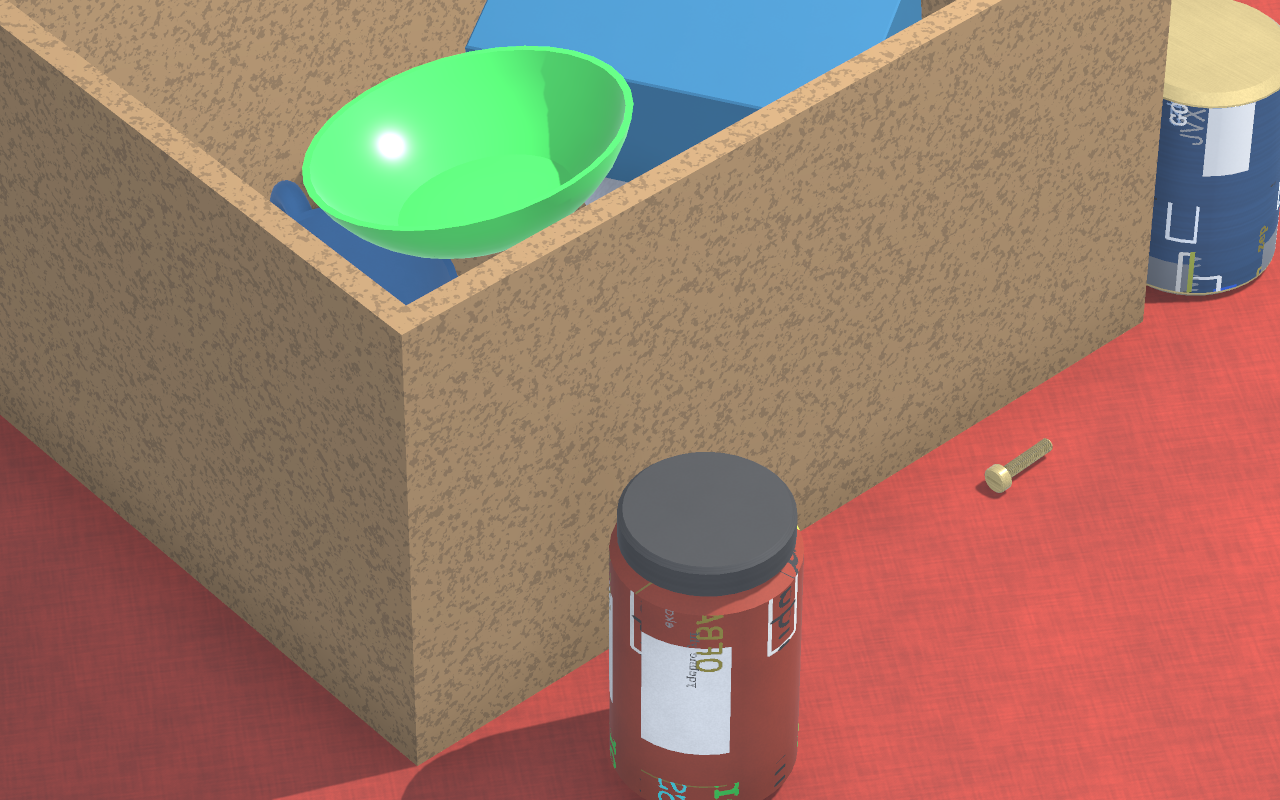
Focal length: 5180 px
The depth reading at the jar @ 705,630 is 1.9 meters.
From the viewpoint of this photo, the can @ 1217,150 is 2.2 meters away.
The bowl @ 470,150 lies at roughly 2.0 meters from the camera.
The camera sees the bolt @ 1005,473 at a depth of 2.1 meters.
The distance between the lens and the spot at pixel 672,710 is 1.9 meters.
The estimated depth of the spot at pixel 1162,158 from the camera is 2.2 meters.
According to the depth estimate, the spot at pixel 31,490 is 2.1 meters from the camera.
